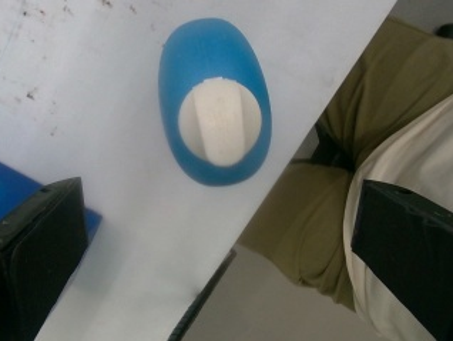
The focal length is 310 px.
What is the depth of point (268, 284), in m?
1.013
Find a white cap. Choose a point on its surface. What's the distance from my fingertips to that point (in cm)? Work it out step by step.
Where the fingertips would meet: at (216, 189), depth ~ 11.2 cm
White cap: at (220, 112), depth ~ 11.2 cm
Ahead = object depth - fingertip depth = 11.2 - 11.2 = 0.0 cm
Right of the fingertips ~ 0.1 cm
Down from the fingertips ~ -2.8 cm
Straight-line distance = sqrt(ahead**2 + right**2 + down**2) = sqrt(0.0**2 + 0.1**2 + (-2.8)**2) = 2.8 cm
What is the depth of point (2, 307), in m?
0.063
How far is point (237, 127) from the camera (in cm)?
11.1
